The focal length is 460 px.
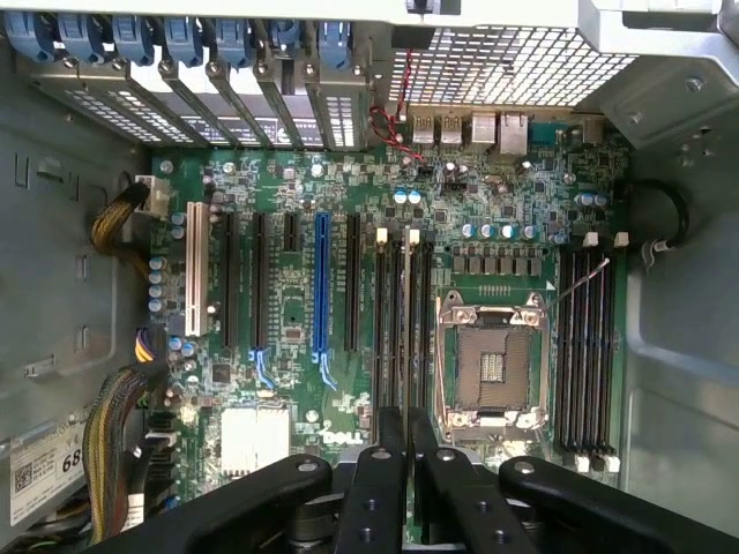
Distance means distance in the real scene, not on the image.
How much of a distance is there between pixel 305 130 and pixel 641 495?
12.18 inches

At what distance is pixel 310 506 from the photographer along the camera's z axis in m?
0.095

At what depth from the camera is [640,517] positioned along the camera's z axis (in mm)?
80

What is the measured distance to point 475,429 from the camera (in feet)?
0.995

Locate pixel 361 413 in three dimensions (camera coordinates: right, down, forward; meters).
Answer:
(-0.004, 0.089, 0.307)

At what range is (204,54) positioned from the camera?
0.633 feet

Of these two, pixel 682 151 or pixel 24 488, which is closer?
pixel 24 488

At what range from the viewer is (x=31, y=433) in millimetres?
208

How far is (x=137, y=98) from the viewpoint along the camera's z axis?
215 mm

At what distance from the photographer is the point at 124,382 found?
0.744ft

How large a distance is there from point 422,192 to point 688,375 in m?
0.189

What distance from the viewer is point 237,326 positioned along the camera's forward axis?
11.92 inches

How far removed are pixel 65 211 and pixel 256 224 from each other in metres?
0.104

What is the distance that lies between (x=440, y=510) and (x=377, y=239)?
0.211 m

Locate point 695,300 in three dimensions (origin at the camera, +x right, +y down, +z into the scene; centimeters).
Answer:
(18.0, 1.0, 24.7)

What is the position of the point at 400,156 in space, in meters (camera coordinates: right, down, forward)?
(0.021, -0.084, 0.304)

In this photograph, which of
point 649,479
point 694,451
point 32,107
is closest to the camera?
point 32,107

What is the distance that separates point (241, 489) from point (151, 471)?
0.818 ft

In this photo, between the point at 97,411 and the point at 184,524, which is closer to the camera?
the point at 184,524

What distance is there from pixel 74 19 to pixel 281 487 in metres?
0.192

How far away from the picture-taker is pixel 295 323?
30.6 cm

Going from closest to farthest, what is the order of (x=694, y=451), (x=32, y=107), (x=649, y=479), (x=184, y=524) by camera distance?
(x=184, y=524) < (x=32, y=107) < (x=694, y=451) < (x=649, y=479)

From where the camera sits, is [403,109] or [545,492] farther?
[403,109]
